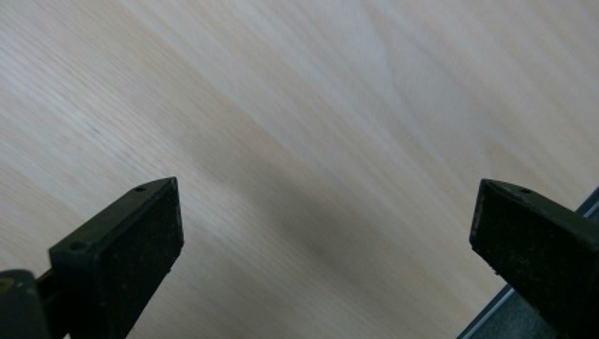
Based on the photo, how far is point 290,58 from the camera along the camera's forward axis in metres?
0.14

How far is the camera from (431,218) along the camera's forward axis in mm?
153

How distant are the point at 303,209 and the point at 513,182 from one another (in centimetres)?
10.7

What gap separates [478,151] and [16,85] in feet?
0.69

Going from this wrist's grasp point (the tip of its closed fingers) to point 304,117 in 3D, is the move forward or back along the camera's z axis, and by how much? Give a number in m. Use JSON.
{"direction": "forward", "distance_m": 0.028}

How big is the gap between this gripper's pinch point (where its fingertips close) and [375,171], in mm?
44

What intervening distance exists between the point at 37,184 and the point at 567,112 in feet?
0.82

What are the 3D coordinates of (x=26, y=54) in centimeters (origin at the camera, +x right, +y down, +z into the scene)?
(-11.3, -4.7, 12.6)

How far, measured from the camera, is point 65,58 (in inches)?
5.02

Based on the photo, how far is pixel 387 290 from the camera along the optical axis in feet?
0.52

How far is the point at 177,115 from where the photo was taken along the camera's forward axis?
13.5cm

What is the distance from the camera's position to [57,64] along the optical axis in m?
0.13

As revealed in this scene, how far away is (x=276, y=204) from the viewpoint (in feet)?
0.48

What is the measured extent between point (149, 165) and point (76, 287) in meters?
0.09

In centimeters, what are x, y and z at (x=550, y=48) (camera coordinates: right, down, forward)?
(11.9, -5.7, 14.4)

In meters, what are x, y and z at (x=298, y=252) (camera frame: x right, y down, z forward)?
(0.000, 0.041, 0.150)

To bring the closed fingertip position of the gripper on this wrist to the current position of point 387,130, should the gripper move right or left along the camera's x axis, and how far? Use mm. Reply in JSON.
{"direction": "right", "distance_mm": 33}

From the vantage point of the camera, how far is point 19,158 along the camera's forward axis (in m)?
0.13

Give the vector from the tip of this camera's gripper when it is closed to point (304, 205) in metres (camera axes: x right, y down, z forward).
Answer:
(-0.006, 0.011, 0.034)

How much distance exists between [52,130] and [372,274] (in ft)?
0.53

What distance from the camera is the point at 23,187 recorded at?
0.13 metres

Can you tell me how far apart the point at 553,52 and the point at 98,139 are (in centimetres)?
21.3
